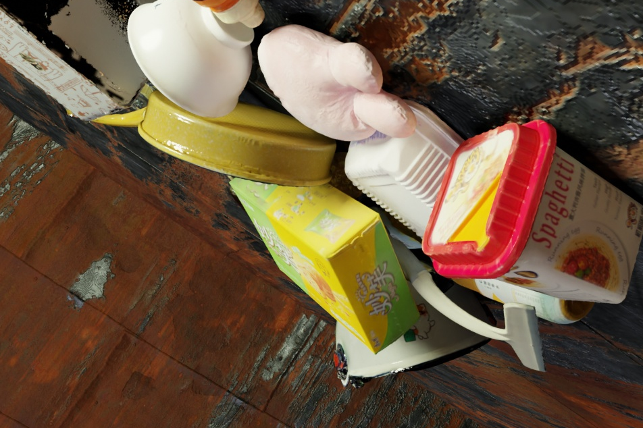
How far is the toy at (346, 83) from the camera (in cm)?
50.2
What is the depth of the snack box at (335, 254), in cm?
68.3
